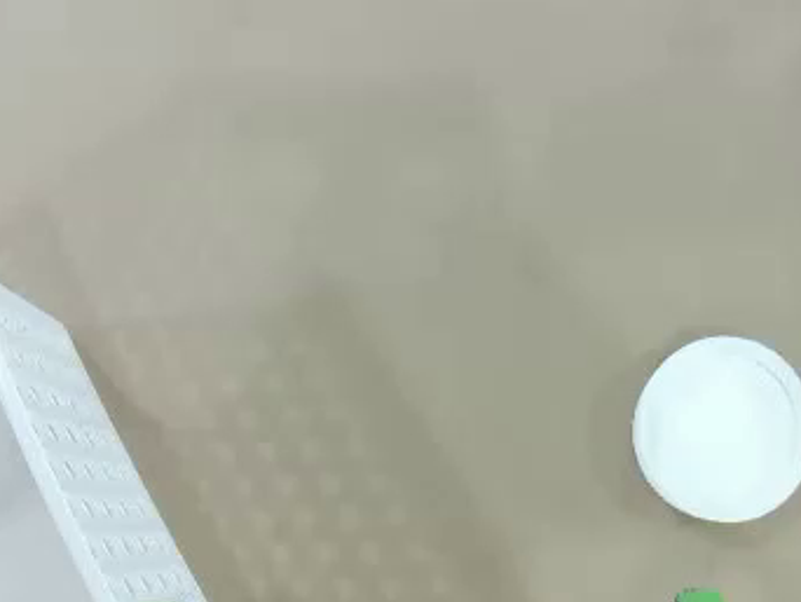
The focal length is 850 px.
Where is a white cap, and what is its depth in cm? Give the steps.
Location: (720, 427)
Opposite edges: (723, 336), (723, 523)
Apparent size = 523 - 336 = 187 px
Actual size ≈ 5.6 cm
Depth = focal length * actual size / apparent size = 850 * 5.6 / 187 = 25.5 cm
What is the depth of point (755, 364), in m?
0.25
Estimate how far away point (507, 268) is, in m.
0.26
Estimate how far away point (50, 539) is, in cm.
26.8
